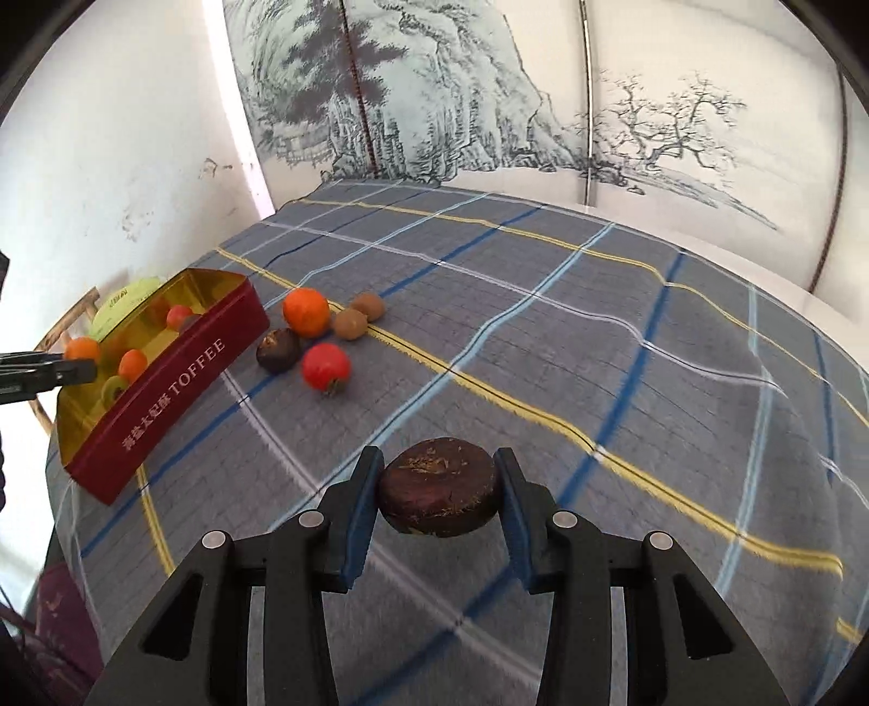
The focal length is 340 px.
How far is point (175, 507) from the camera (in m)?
0.153
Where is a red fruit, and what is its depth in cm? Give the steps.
Pixel: (324, 364)
Opposite edges: (309, 385), (343, 351)
Span in pixels = √((343 - 309)² + (385 - 351)²) = 48 px
True span ≈ 3.0 cm
Depth = focal length · true span / span in pixels = 340 · 3.0 / 48 = 21.2 cm
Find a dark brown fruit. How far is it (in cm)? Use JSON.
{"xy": [278, 351], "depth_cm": 22.0}
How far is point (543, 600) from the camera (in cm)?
11.1
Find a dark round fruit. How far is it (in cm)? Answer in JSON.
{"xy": [441, 486], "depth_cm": 9.7}
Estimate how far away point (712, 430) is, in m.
0.151
